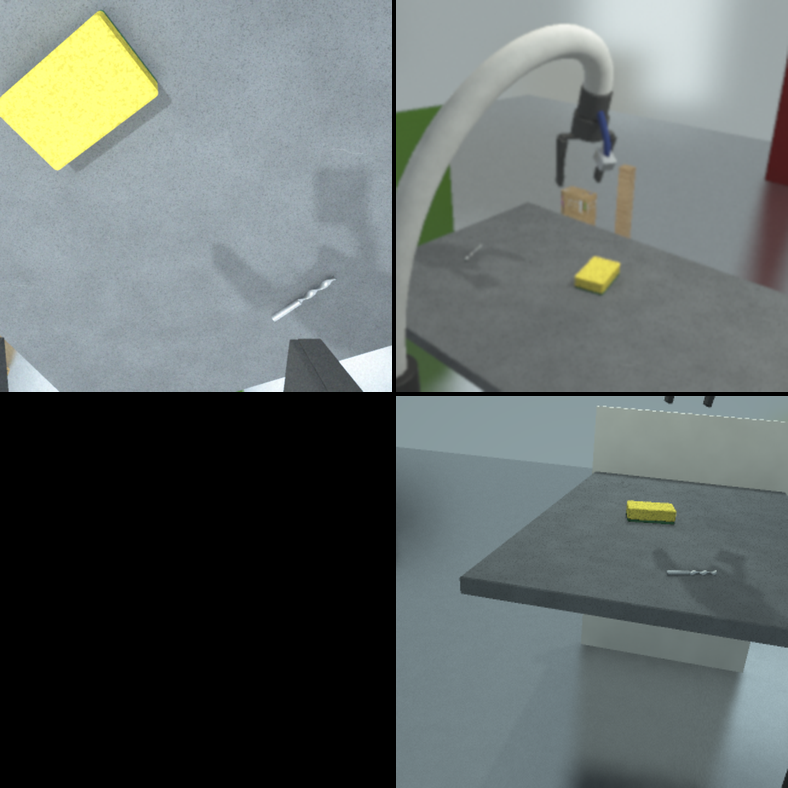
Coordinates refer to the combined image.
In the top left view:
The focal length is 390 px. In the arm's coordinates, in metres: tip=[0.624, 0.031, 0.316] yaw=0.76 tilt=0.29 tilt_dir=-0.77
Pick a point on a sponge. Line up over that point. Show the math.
Sponge: pixel (78, 92)
Going straight down, the gripper lands at: (151, 97)
Offset right in the image ~ -0.053 m
Offset up in the image ~ 0.012 m
Image right, in the arm's axes = (cos(yaw), sin(yaw)) = (cos(0.76), sin(0.76)) = (0.725, 0.689)
Image up, in the arm's axes = (-sin(yaw), cos(yaw)) = (-0.689, 0.725)
Move = offset right * image right + offset up * image up = -0.053 * (0.725, 0.689) + 0.012 * (-0.689, 0.725) = (-0.047, -0.028) m
New position = tip + move = (0.624, 0.031) + (-0.047, -0.028) = (0.577, 0.003) m
Distance to move = sqrt((-0.047)**2 + (-0.028)**2) = 0.055 m
Lined up already (within 0.02 m)? 0.055 >= 0.02, so no
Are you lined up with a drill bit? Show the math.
Drill bit: pixel (300, 301)
Going straight down, the gripper lands at: (151, 97)
Offset right in the image ~ 0.174 m
Offset up in the image ~ -0.229 m
Image right, in the arm's axes = (cos(yaw), sin(yaw)) = (cos(0.76), sin(0.76)) = (0.725, 0.689)
Image up, in the arm's axes = (-sin(yaw), cos(yaw)) = (-0.689, 0.725)
Move = offset right * image right + offset up * image up = 0.174 * (0.725, 0.689) + (-0.229) * (-0.689, 0.725) = (0.284, -0.046) m
New position = tip + move = (0.624, 0.031) + (0.284, -0.046) = (0.908, -0.015) m
Distance to move = sqrt(0.284**2 + (-0.046)**2) = 0.288 m
Lined up (within 0.02 m)? 0.288 >= 0.02, so no
